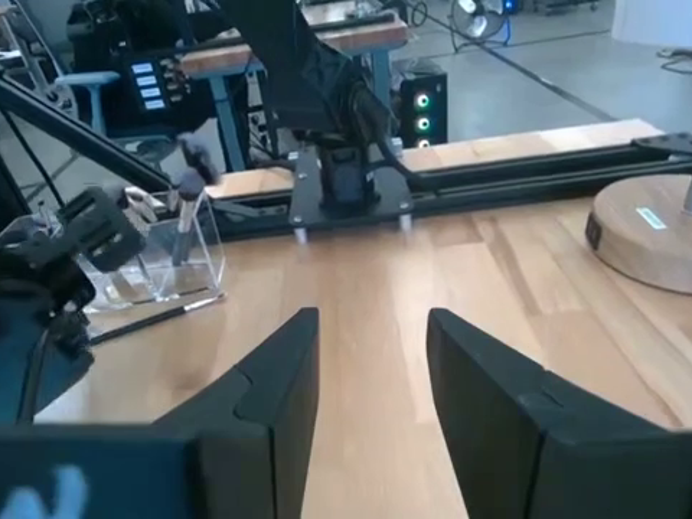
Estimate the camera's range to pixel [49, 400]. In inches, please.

9.9 inches

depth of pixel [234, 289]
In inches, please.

17.1 inches

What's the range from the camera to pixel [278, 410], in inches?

2.4 inches

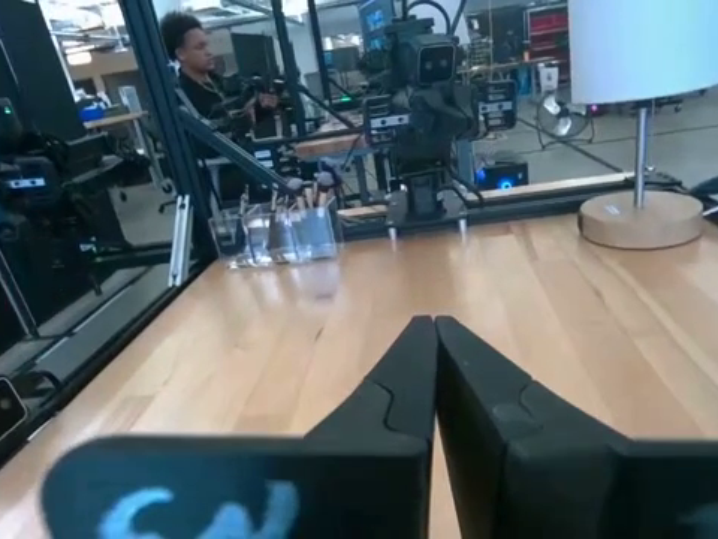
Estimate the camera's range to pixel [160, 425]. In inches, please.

16.2 inches

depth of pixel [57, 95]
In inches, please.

109.7 inches

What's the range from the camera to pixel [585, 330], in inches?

16.8 inches

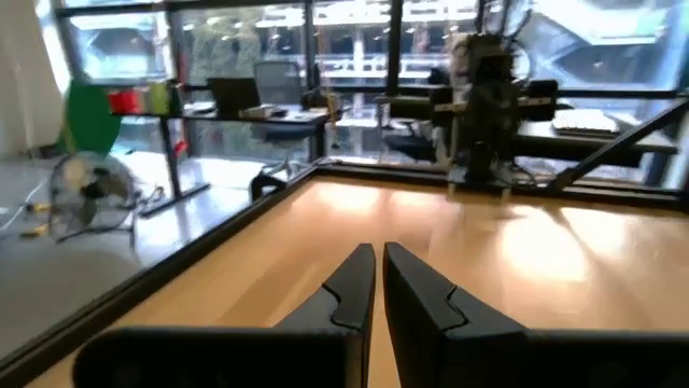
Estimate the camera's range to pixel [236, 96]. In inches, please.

100.1 inches

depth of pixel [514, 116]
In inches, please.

21.0 inches

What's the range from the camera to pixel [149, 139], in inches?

154.0 inches

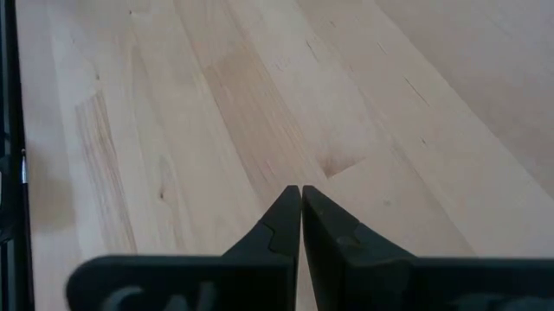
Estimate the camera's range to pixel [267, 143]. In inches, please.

7.7 inches

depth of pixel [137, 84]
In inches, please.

9.8 inches

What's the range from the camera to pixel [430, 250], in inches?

5.8 inches

